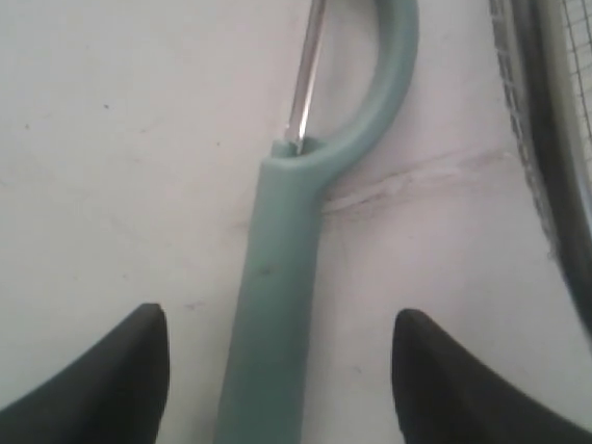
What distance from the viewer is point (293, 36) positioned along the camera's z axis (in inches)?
5.09

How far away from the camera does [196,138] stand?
13.0cm

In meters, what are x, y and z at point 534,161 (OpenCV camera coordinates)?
(0.037, -0.009, 0.080)

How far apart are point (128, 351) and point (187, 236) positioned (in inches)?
1.83

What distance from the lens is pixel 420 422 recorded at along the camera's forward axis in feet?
0.34

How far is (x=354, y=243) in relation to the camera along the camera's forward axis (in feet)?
0.48

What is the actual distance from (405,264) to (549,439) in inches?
3.29

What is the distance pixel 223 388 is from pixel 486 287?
8.4cm

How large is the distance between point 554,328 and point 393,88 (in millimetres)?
96

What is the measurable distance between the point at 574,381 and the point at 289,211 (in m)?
0.12

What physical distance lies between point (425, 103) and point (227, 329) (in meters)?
0.08

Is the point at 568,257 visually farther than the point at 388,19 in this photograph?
No

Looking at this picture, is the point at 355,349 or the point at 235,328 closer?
the point at 235,328

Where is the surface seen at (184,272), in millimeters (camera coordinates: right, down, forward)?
(-30, 14, 137)

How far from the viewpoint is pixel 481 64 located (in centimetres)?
14.2

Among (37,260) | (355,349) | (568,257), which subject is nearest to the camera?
(568,257)

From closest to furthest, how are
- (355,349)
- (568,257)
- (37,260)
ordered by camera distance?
1. (568,257)
2. (37,260)
3. (355,349)

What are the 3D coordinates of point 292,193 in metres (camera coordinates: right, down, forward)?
(-0.001, -0.007, 0.130)

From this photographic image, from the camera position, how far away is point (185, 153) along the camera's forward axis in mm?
130

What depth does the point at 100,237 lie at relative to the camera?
130 millimetres

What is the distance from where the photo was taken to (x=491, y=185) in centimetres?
15.2

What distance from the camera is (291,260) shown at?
0.423ft

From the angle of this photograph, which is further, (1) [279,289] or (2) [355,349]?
(2) [355,349]
